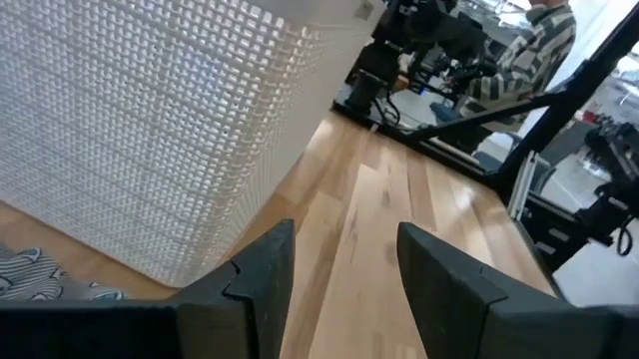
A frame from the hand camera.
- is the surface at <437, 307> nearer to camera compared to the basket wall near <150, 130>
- yep
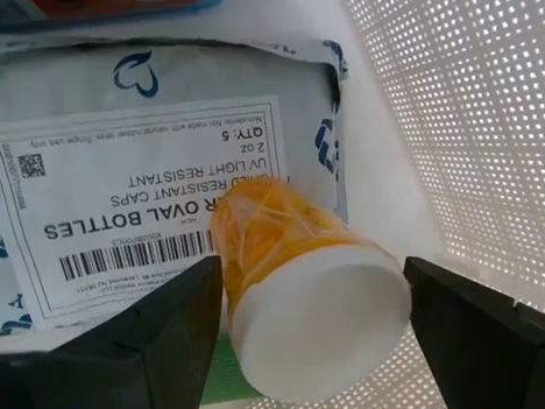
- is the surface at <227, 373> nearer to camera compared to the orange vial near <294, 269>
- nope
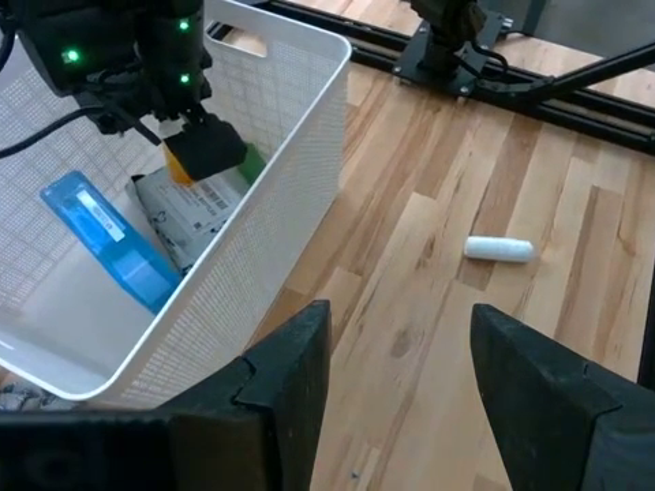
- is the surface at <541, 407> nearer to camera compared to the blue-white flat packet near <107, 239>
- yep
